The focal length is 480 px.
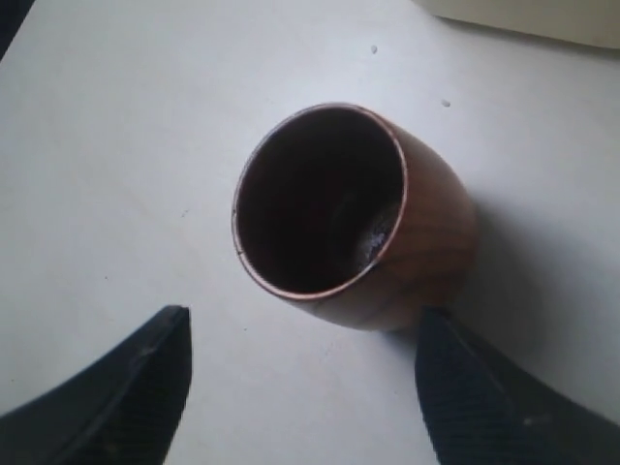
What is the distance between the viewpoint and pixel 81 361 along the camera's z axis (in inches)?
12.55

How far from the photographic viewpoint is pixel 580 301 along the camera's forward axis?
0.172m

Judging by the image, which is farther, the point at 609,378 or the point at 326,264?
the point at 326,264

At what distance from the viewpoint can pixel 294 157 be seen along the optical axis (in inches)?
7.11

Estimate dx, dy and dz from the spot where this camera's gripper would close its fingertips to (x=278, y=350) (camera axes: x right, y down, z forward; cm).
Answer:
(-1.4, 3.6, 11.6)

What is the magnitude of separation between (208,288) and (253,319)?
0.039 metres

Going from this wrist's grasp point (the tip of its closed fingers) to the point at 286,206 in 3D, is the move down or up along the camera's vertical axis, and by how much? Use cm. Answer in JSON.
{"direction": "up", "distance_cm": 3.4}

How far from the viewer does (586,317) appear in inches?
6.69

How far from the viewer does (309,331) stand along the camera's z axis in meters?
0.230

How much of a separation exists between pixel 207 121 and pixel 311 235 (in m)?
0.150

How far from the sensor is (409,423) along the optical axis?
19.3 cm

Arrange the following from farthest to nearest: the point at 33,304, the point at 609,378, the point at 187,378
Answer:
the point at 33,304, the point at 609,378, the point at 187,378

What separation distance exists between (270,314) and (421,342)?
0.139 m

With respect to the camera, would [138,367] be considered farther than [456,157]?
No

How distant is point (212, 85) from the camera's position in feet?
1.063

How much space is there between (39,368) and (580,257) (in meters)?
0.349

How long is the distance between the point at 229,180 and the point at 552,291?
0.185 metres

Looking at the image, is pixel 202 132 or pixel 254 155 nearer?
pixel 254 155

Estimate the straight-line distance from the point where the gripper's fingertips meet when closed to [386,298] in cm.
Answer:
3.5

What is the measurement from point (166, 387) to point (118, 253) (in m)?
0.251

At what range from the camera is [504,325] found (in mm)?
184

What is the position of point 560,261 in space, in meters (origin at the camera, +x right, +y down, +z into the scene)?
(0.094, 0.018, 0.179)

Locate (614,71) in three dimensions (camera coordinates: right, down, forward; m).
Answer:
(0.119, -0.055, 0.187)

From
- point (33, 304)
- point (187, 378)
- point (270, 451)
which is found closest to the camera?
point (187, 378)

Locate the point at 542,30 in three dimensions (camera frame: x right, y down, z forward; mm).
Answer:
(94, -73, 194)

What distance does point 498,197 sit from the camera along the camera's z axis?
7.79 inches

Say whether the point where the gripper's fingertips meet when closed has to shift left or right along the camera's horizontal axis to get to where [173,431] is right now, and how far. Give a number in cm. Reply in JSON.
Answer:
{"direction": "left", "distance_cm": 2.9}
